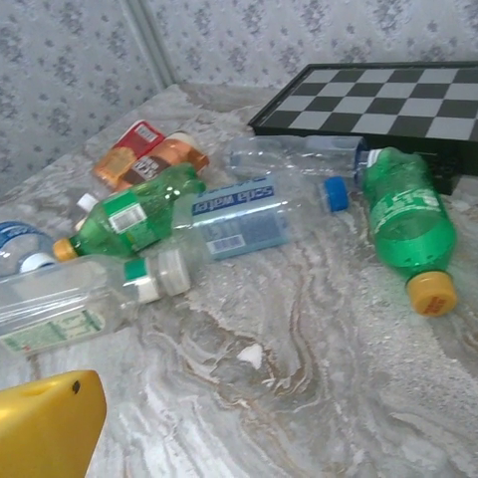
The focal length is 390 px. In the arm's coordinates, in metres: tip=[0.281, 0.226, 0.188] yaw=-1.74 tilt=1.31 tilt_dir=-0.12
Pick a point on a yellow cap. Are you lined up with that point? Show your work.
Yellow cap: at (430, 289)
Spot straight below the gripper: below the picture
Offset right in the picture: about 0.067 m
Offset up in the picture: about 0.123 m
Picture right, in the arm's axes = (cos(yaw), sin(yaw)) = (cos(-1.74), sin(-1.74)) = (-0.168, -0.986)
Picture up, in the arm's axes = (-sin(yaw), cos(yaw)) = (0.986, -0.168)
Move = offset right * picture right + offset up * picture up = 0.067 * (-0.168, -0.986) + 0.123 * (0.986, -0.168) = (0.110, -0.087) m
Goal = tip + move = (0.281, 0.226) + (0.110, -0.087) = (0.391, 0.139) m
Distance to move = sqrt(0.110^2 + (-0.087)^2) = 0.140 m
Lined up (within 0.02 m)? 0.140 >= 0.02, so no
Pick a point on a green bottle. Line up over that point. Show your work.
Green bottle: at (412, 228)
Spot straight below the gripper: below the picture
Offset right in the picture: about 0.067 m
Offset up in the picture: about 0.171 m
Picture right, in the arm's axes = (cos(yaw), sin(yaw)) = (cos(-1.74), sin(-1.74)) = (-0.168, -0.986)
Picture up, in the arm's axes = (-sin(yaw), cos(yaw)) = (0.986, -0.168)
Move = offset right * picture right + offset up * picture up = 0.067 * (-0.168, -0.986) + 0.171 * (0.986, -0.168) = (0.157, -0.095) m
Goal = tip + move = (0.281, 0.226) + (0.157, -0.095) = (0.438, 0.131) m
Distance to move = sqrt(0.157^2 + (-0.095)^2) = 0.184 m
Lined up to begin with (within 0.02 m)? 0.184 >= 0.02, so no
